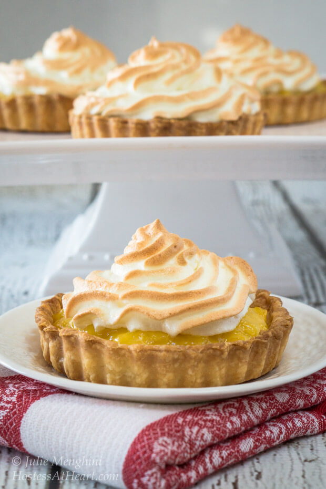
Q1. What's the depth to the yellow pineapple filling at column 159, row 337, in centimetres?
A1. The depth is 41.6 centimetres.

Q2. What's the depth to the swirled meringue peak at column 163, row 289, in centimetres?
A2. The depth is 42.7 centimetres.

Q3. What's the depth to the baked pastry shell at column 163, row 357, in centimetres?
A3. The depth is 40.4 centimetres.

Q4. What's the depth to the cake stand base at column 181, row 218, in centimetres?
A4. The depth is 69.3 centimetres.

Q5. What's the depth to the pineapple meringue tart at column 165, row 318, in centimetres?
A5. The depth is 41.2 centimetres.

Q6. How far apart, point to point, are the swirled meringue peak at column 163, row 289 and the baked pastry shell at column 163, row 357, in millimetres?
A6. My estimate is 36 millimetres.

